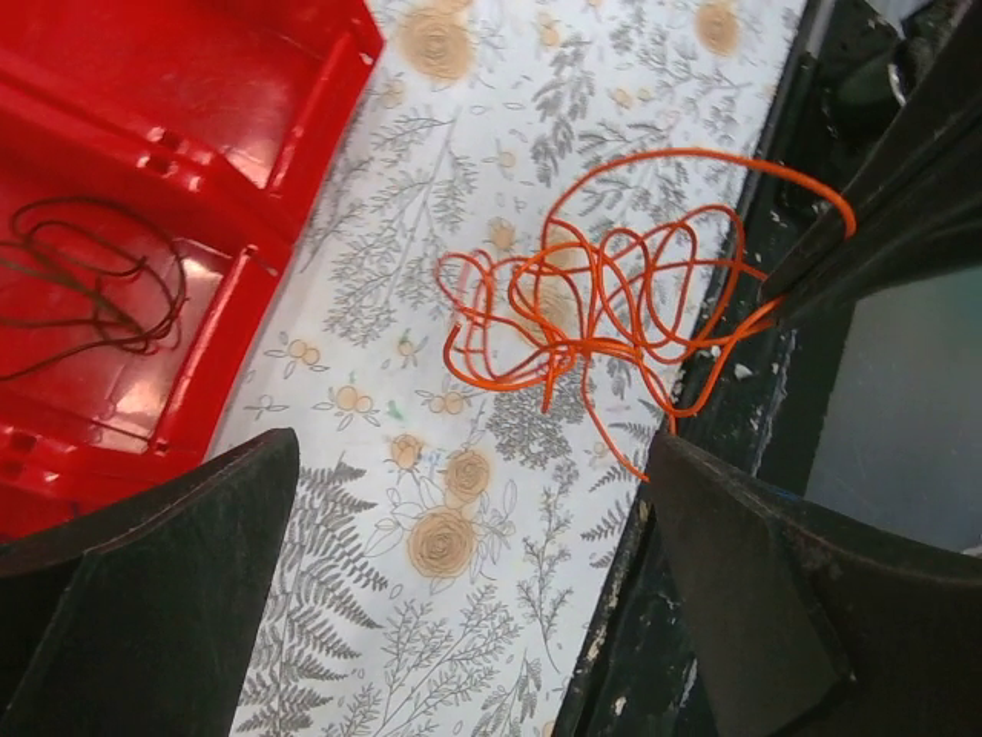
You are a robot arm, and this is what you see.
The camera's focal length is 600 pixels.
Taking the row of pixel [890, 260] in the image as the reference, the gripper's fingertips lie below it.
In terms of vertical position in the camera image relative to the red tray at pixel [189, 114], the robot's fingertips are further down.
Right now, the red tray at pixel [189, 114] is 25.5 centimetres from the gripper tips.
